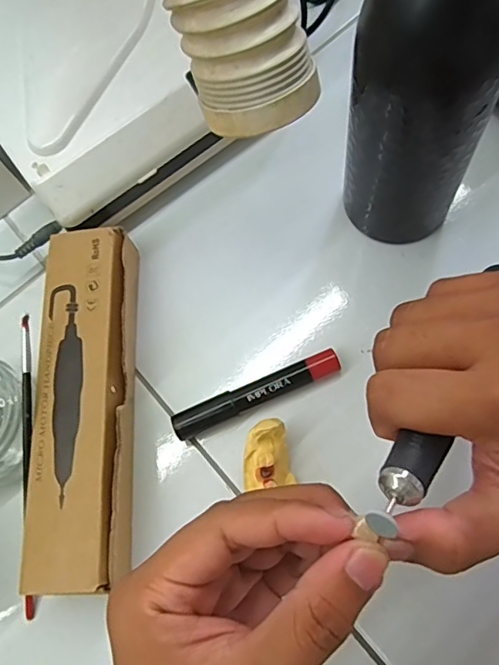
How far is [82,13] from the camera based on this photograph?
353mm

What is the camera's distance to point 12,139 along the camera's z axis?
33.8 centimetres

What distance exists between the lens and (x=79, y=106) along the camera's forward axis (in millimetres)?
337

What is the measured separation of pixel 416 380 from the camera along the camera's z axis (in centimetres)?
18.9

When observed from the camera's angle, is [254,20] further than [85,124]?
No

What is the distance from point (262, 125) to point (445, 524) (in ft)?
0.641

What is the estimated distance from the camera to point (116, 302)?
1.082ft

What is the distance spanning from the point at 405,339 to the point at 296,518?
0.264 feet

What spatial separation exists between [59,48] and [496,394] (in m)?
0.345

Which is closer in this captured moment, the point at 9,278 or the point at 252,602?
the point at 252,602

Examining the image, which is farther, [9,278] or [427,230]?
[9,278]

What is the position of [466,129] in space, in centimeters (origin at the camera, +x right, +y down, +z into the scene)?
(10.6, -9.9, 25.1)

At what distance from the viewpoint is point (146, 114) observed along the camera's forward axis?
33.2 cm

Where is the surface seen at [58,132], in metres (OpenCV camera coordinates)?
(-0.122, -0.128, 0.334)

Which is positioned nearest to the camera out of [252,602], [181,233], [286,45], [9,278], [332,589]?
[332,589]

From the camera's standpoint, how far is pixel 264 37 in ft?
0.761

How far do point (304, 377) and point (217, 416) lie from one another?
0.192 ft

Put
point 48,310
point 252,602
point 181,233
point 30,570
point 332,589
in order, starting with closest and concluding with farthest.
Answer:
point 332,589, point 252,602, point 30,570, point 48,310, point 181,233

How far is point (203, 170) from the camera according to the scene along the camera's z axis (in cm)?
36.7

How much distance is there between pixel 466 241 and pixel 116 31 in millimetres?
271

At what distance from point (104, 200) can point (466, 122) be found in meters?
0.223

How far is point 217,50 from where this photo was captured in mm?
236

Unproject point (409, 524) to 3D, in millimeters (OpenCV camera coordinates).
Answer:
(55, 66, 182)
